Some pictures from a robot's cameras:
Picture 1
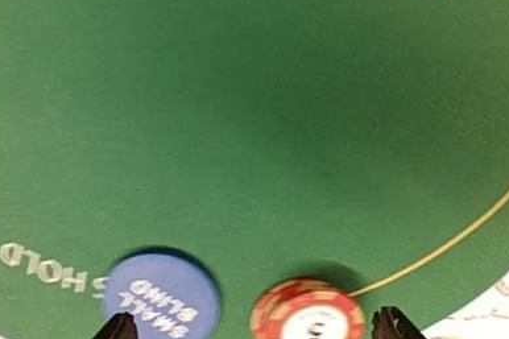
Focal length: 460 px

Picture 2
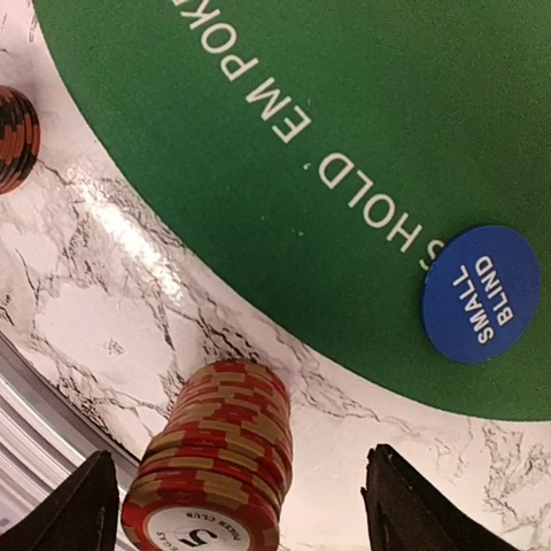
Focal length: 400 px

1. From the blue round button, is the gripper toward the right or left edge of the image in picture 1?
right
